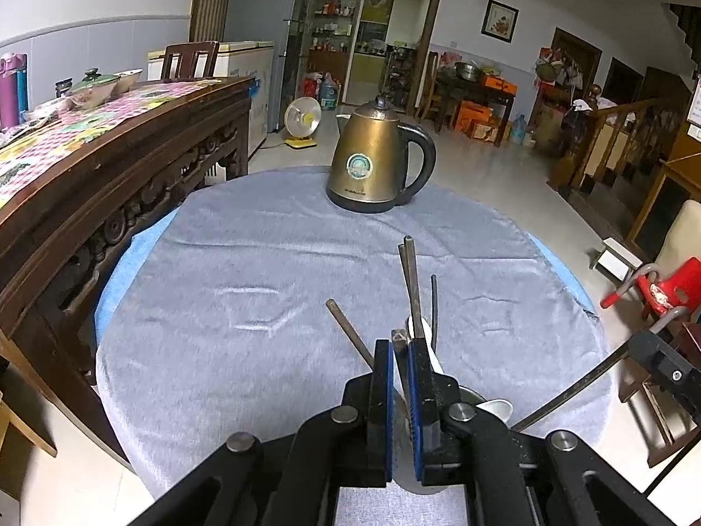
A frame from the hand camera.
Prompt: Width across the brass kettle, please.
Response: 205 mm

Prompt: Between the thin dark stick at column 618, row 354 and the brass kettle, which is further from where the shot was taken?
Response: the brass kettle

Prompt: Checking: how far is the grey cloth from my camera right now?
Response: 369 mm

